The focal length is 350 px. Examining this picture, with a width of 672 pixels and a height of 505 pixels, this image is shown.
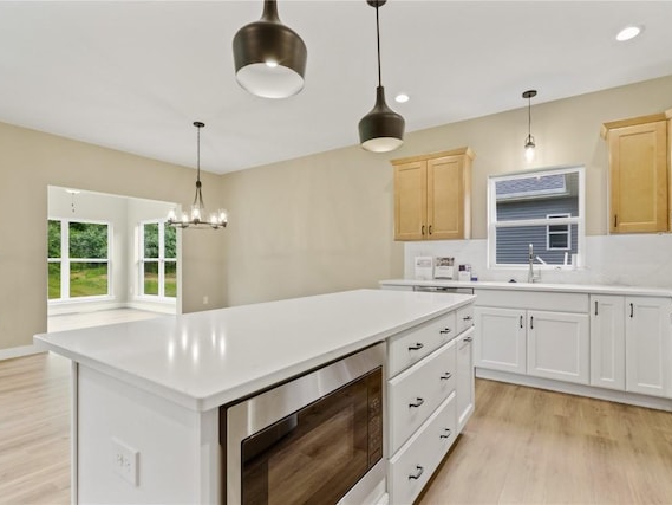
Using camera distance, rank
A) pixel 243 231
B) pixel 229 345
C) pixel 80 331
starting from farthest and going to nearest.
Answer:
pixel 243 231 → pixel 80 331 → pixel 229 345

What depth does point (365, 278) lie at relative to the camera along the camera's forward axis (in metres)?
4.90

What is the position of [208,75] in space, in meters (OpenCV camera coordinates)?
(-1.14, -1.59, 3.14)

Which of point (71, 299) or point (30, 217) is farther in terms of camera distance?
point (71, 299)

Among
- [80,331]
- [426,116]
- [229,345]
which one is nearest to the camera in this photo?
[229,345]

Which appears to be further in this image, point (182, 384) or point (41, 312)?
point (41, 312)

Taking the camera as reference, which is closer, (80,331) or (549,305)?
(80,331)

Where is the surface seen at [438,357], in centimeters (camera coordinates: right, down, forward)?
(55, 56, 182)

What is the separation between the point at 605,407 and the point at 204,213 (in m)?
6.31

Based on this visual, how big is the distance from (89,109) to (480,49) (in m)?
4.05

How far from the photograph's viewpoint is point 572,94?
340 centimetres

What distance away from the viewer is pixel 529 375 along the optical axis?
3.17 metres

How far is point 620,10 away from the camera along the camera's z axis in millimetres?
2264

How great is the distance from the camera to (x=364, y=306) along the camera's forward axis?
1.93 metres

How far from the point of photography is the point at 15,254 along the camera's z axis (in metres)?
4.39

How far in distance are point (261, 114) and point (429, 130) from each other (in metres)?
2.08

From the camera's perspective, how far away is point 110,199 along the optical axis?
8.42 metres

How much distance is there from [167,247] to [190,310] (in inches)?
95.9

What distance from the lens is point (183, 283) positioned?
6.21m

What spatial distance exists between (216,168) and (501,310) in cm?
535

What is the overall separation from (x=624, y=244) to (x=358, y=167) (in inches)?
126

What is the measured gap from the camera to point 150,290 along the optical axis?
27.3 feet

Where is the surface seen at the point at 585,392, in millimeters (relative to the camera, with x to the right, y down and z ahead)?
(2217, 1238, 3014)
